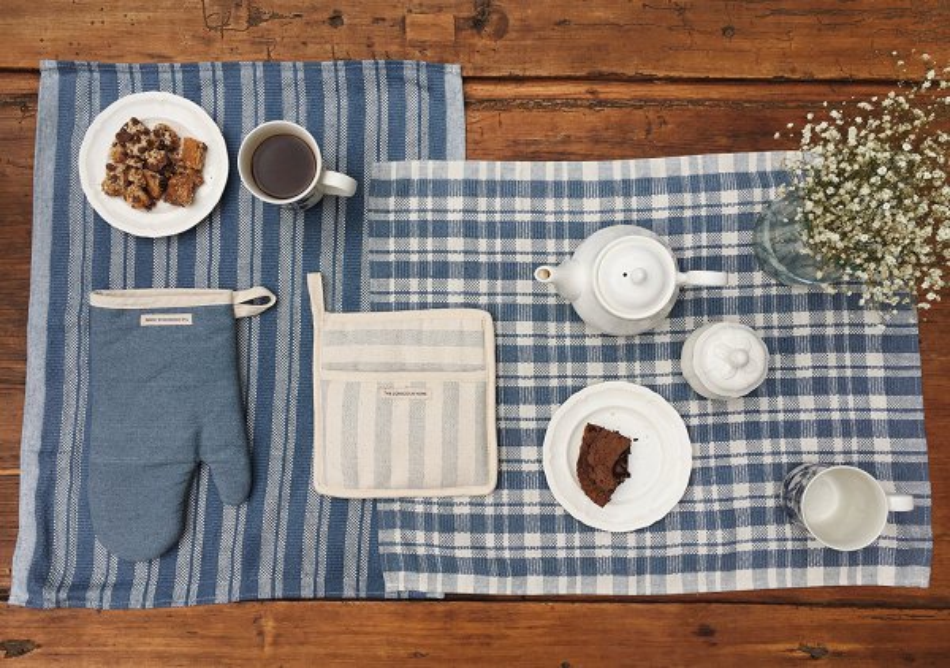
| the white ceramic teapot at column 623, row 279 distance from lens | 114 centimeters |
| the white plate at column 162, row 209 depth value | 128 centimeters |
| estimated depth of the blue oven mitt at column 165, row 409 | 126 centimeters |
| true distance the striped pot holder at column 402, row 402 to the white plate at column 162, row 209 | 38 centimeters |
